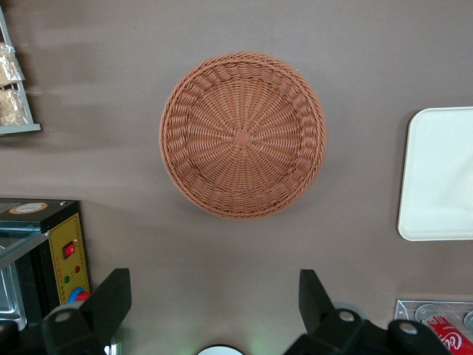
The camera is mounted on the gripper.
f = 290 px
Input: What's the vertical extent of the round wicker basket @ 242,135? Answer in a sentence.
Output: It's 6.0 centimetres tall.
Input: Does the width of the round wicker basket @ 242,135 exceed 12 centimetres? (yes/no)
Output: yes
